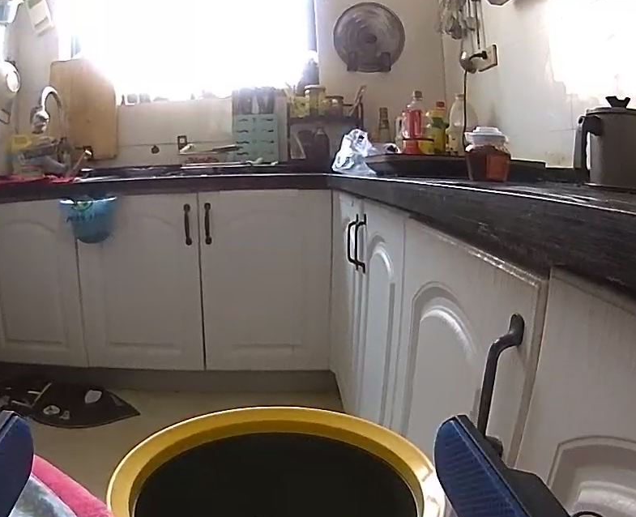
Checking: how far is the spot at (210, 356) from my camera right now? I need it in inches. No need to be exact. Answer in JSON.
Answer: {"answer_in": 63}
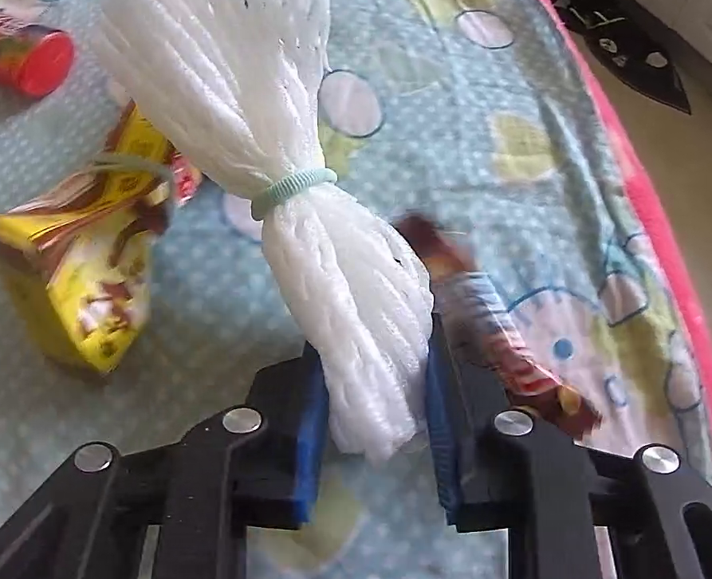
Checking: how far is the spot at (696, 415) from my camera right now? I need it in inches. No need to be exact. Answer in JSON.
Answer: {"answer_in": 5}
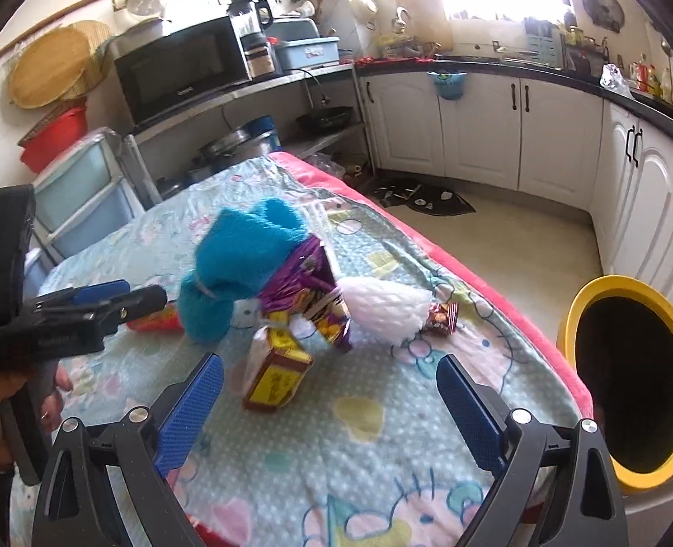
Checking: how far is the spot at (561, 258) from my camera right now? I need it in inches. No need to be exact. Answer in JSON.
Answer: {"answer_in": 36}
